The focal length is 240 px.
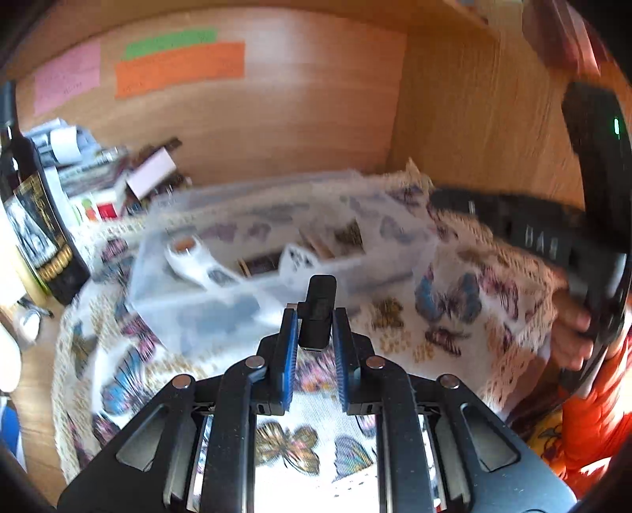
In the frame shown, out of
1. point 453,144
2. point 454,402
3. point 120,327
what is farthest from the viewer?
point 453,144

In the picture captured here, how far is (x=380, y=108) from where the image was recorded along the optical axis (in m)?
0.416

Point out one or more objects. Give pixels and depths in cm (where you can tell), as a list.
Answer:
- clear plastic bin (221, 304)
- butterfly cloth (450, 299): 24.1 cm

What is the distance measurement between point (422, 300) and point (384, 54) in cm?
44.6

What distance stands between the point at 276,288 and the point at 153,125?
335 millimetres

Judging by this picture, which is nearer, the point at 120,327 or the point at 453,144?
the point at 120,327

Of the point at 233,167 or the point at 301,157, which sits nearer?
the point at 233,167

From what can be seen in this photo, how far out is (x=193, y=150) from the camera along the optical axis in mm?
331

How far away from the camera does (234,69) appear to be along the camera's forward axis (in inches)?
10.81

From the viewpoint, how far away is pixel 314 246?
11.51 inches

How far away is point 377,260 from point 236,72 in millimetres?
345

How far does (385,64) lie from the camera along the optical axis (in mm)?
352

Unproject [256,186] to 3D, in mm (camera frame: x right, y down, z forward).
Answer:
(-70, -81, 272)

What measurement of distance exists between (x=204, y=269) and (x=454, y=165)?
0.408m

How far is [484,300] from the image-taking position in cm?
21.6

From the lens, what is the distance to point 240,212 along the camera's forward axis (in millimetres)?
336

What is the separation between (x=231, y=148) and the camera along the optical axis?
1.176 feet

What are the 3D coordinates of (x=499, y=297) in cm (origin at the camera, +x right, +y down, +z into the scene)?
(23.2, 5.5, 23.9)
